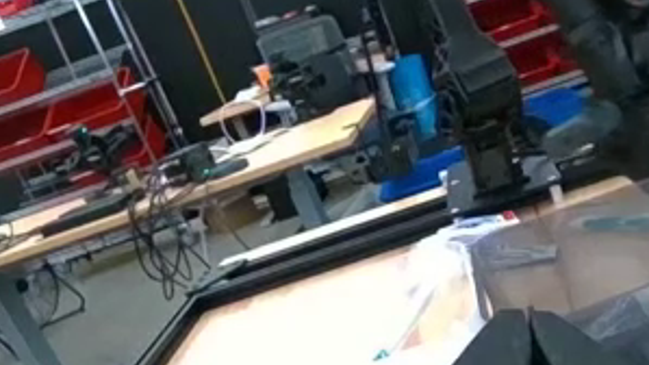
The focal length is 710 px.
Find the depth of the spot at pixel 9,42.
4.860 meters
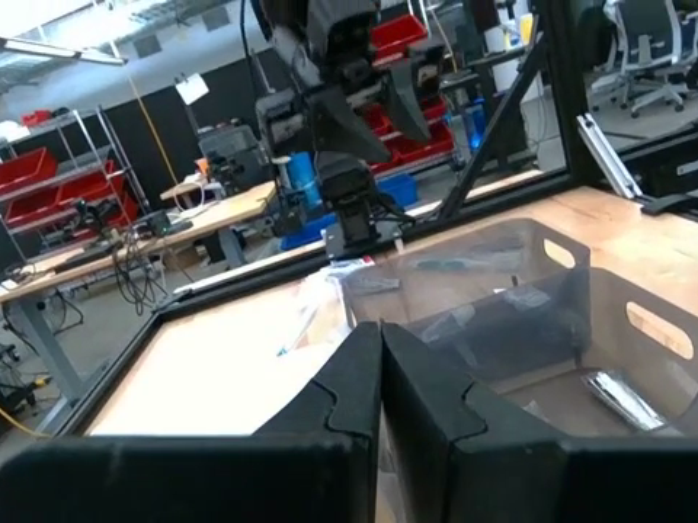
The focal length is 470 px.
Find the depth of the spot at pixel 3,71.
4.105 meters
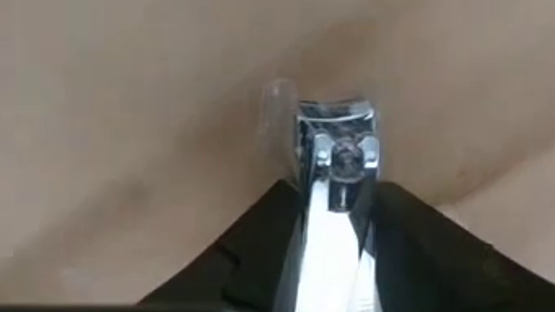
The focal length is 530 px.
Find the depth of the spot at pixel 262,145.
0.115 meters
